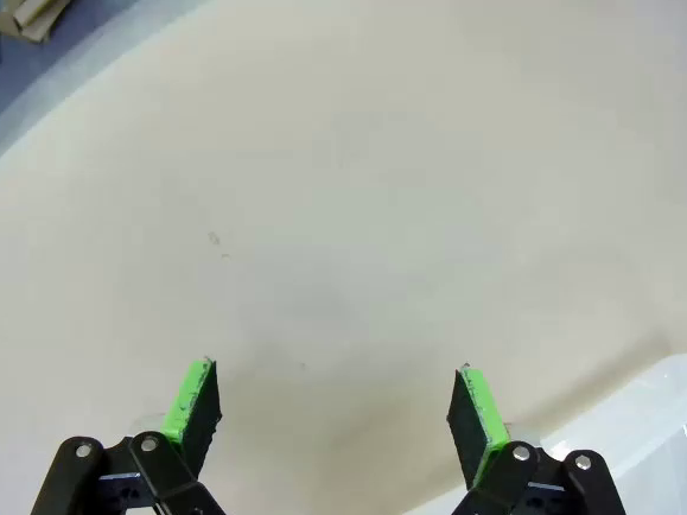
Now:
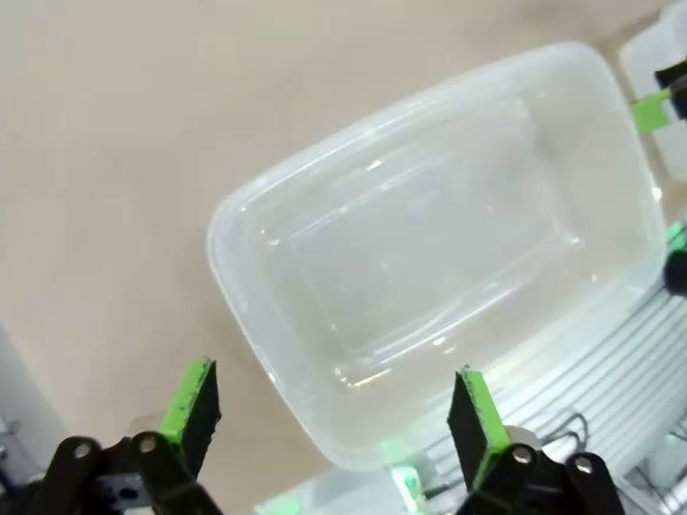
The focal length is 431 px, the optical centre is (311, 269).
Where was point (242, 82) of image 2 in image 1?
[274, 373]
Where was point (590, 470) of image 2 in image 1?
on the gripper
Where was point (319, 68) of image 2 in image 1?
[391, 352]
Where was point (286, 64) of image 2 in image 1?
[340, 347]
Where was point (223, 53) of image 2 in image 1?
[246, 324]
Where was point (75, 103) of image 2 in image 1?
[61, 364]
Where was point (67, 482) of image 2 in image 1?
on the gripper
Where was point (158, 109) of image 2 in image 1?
[160, 398]
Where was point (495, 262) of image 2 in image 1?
out of view
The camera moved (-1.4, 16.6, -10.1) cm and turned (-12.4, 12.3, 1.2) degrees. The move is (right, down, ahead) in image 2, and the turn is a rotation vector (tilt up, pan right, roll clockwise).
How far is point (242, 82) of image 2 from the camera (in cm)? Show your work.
In image 1: (274, 373)
Lens distortion: too large to triangulate
Estimated depth ~ 33.8 cm
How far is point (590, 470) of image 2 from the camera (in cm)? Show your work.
In image 1: it moves with the camera, so can't triangulate
Estimated depth ~ 8.3 cm
